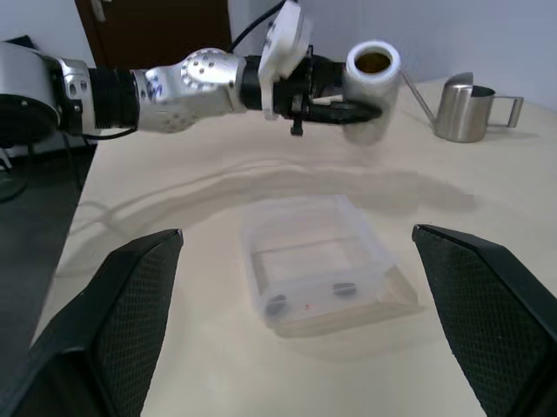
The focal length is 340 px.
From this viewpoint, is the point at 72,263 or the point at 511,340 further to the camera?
the point at 72,263

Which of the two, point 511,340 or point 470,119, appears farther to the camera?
point 470,119

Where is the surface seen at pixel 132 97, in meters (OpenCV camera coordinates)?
(-0.134, -0.103, 0.328)

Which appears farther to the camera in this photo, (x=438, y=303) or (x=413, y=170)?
(x=413, y=170)

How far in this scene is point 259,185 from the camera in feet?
1.440

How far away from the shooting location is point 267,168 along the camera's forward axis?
478 millimetres

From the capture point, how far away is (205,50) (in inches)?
13.47

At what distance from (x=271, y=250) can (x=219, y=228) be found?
2.74 inches

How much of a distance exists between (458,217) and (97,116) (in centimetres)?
37.3

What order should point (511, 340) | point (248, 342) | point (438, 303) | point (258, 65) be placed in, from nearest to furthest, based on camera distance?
point (511, 340)
point (438, 303)
point (248, 342)
point (258, 65)

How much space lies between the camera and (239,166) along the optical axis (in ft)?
1.606

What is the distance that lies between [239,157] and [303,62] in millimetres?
228

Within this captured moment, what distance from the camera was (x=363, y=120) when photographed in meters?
0.320

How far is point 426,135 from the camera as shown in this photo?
55.7cm

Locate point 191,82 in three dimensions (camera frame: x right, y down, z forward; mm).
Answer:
(-80, -120, 335)

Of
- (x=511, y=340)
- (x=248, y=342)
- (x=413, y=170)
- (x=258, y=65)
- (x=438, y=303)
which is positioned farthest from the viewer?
(x=413, y=170)

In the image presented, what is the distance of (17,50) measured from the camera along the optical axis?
274mm

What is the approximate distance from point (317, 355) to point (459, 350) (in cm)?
17.1

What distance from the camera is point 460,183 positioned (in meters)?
0.424

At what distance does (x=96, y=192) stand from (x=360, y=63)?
357 millimetres

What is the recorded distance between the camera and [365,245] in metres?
0.323

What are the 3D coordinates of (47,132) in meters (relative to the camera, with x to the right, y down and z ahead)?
(-0.193, -0.063, 0.294)

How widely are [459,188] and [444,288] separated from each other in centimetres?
37.9
